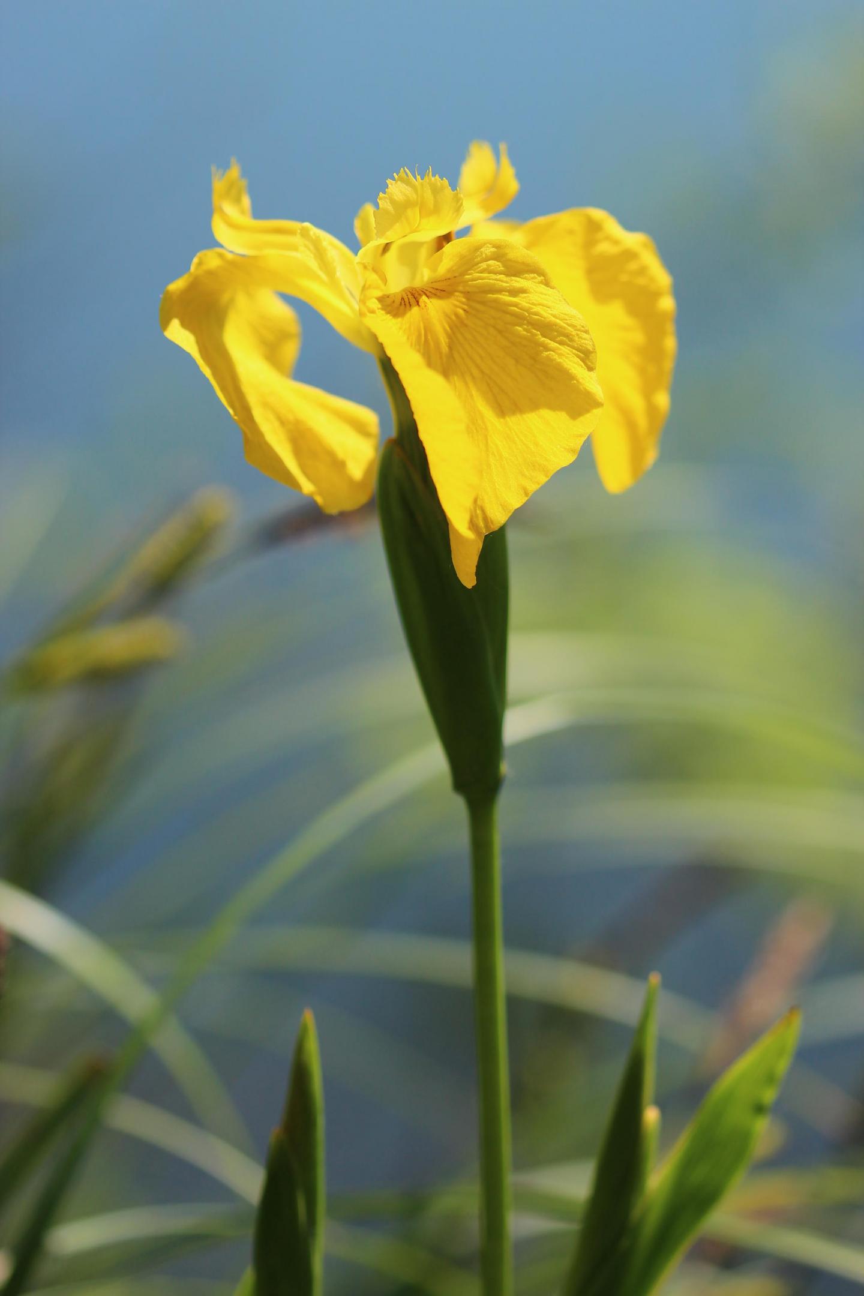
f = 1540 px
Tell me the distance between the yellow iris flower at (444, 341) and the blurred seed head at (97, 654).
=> about 15 centimetres
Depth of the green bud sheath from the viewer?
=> about 23 centimetres
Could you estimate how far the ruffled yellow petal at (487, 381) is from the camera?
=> about 21 centimetres
